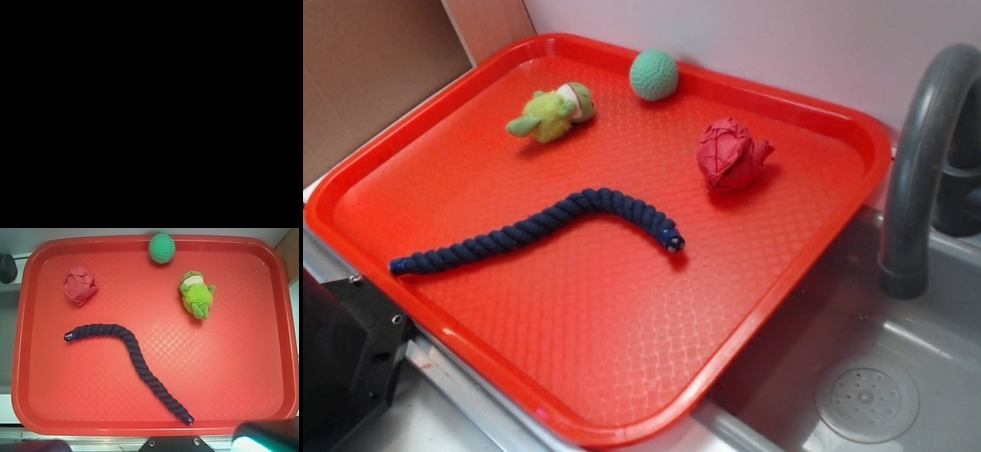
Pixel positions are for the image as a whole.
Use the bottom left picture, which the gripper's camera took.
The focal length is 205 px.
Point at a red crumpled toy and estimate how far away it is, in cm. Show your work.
Position in the image: (79, 286)
Edges: (67, 296), (90, 273)
Size in pixels = √((90 − 67)² + (296 − 273)²) = 33 px
Actual size ≈ 4.6 cm
Distance from the camera = focal length × actual size / size in pixels = 205 × 4.6 / 33 = 28.6 cm
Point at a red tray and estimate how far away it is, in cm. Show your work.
Position in the image: (247, 373)
Edges: (16, 336), (294, 336)
Size in pixels = 294 − 16 = 278 px
Actual size ≈ 41.2 cm
Distance from the camera = focal length × actual size / size in pixels = 205 × 41.2 / 278 = 30.4 cm
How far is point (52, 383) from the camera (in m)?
0.29
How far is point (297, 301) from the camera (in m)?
0.33
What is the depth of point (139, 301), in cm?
30.9
